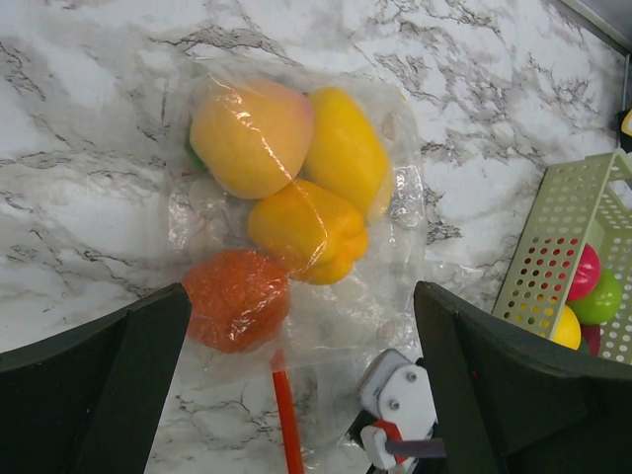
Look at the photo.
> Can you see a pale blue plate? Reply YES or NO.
NO
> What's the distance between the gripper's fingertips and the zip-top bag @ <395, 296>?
273 millimeters
